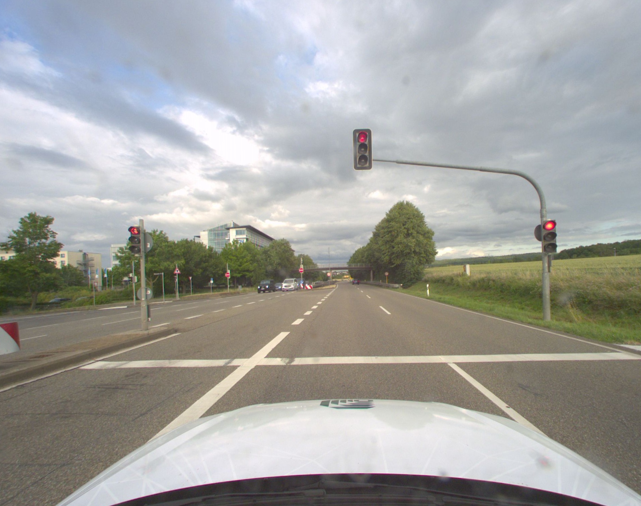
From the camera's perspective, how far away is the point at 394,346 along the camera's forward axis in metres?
7.08

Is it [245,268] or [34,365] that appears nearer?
[34,365]

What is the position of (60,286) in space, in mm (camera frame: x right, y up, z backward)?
(-35621, -4651, -47195)

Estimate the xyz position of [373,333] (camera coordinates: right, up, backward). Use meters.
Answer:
(1.46, -2.19, -8.72)

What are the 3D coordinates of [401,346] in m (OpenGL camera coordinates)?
(1.80, -2.05, -6.98)

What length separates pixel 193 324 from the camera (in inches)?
470

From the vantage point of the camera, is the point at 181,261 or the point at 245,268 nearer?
the point at 181,261

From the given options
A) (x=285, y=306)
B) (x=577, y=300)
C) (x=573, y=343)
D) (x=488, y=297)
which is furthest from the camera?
(x=488, y=297)

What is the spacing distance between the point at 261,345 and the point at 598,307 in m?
13.1

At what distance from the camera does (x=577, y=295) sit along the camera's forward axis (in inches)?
518

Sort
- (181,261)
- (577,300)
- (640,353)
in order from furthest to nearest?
(181,261) > (577,300) > (640,353)

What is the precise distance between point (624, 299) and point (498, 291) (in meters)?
10.1

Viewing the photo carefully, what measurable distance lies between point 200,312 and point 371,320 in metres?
10.3

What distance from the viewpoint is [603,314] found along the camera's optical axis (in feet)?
37.2

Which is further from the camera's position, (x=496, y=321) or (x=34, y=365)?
(x=496, y=321)

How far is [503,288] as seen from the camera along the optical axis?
20.6 meters

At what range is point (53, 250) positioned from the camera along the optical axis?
47532 millimetres

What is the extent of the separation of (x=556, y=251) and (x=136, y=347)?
1290 cm

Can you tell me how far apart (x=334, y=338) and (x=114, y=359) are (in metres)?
4.71

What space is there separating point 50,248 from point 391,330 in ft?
177

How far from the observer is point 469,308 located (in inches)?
590

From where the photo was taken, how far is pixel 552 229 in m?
10.6

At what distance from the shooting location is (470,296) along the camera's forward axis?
2406 centimetres
